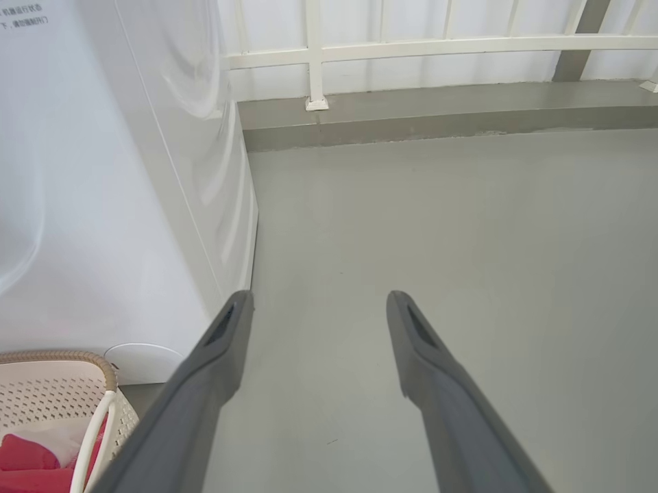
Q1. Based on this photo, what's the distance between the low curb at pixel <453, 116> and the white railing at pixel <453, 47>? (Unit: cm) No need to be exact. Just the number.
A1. 21

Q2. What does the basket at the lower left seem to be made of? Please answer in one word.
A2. Plastic

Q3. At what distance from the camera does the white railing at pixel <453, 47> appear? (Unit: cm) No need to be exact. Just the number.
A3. 108

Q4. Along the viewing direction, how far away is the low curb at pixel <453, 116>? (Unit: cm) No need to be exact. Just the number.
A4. 107

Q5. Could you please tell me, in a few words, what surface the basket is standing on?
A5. A smooth grey floor

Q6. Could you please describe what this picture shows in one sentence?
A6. Two dark grey gripper fingers reach over a bare grey floor, with a glossy white appliance and a basket holding red and white fabric on the left, and a pale railing along a low curb at the back.

